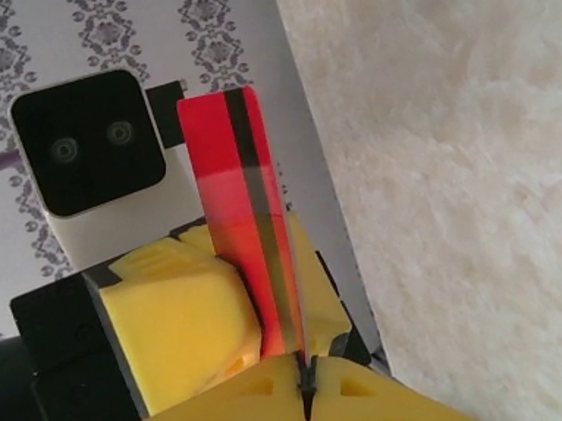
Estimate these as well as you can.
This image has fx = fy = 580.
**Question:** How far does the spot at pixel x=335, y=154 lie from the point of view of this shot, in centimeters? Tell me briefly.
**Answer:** From the viewpoint of this photo, the spot at pixel x=335, y=154 is 68.5 centimeters away.

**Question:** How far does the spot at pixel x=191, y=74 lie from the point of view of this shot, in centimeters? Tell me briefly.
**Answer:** From the viewpoint of this photo, the spot at pixel x=191, y=74 is 77.9 centimeters away.

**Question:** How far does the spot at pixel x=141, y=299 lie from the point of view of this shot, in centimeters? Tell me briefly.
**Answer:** From the viewpoint of this photo, the spot at pixel x=141, y=299 is 12.8 centimeters away.

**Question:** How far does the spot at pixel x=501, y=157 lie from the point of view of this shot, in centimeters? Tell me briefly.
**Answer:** From the viewpoint of this photo, the spot at pixel x=501, y=157 is 38.0 centimeters away.

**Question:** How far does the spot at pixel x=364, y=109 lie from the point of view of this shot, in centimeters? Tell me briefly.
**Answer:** From the viewpoint of this photo, the spot at pixel x=364, y=109 is 56.3 centimeters away.

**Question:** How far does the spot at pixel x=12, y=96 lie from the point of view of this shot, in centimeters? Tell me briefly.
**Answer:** From the viewpoint of this photo, the spot at pixel x=12, y=96 is 72.5 centimeters away.

